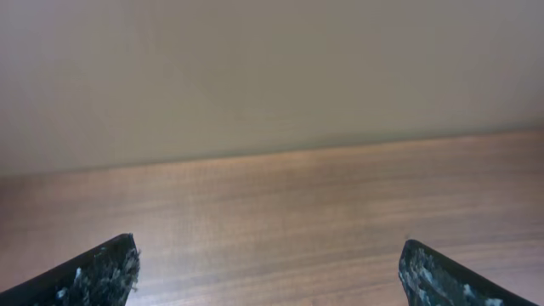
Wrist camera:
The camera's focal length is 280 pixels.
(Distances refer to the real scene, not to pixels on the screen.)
distance between point (213, 115) and point (59, 73) - 23.7 centimeters
point (213, 115) distance to camera - 49.8 centimeters
point (461, 103) depth - 53.9 centimeters
point (300, 231) camera distance - 45.4 centimeters
camera-to-point (59, 73) distance - 41.0 centimeters
point (254, 190) distance from lens - 51.2 centimeters
